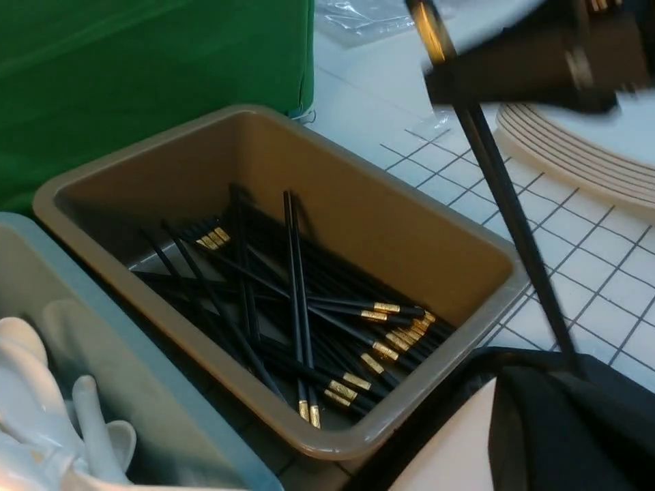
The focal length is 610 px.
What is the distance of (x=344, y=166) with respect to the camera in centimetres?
51.4

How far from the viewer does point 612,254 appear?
1.963 feet

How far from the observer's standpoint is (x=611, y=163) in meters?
0.62

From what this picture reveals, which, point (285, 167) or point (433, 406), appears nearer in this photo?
point (433, 406)

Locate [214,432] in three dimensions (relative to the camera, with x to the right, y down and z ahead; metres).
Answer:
(-0.057, 0.095, 0.309)

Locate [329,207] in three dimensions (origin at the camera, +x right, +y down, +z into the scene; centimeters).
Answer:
(0.1, -3.3, 53.7)

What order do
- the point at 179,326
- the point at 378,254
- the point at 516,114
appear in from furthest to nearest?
the point at 516,114 > the point at 378,254 > the point at 179,326

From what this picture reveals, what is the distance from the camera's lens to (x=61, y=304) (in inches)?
15.11

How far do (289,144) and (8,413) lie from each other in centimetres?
31.5

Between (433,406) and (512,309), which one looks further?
(512,309)

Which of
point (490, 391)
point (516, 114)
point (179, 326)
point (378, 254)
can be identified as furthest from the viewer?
point (516, 114)

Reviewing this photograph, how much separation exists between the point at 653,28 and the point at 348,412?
0.31m

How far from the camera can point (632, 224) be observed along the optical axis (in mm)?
636

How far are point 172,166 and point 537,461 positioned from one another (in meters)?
0.46

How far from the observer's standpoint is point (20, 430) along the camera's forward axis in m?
0.32

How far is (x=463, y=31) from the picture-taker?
942 mm

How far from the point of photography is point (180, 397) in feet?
1.05

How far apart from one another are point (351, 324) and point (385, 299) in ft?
0.13

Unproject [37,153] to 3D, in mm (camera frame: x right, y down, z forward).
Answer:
(-205, -65, 432)

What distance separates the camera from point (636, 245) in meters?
0.61

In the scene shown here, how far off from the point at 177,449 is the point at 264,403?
2.19 inches

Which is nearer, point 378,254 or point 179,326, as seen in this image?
point 179,326

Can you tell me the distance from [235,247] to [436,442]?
23.2cm
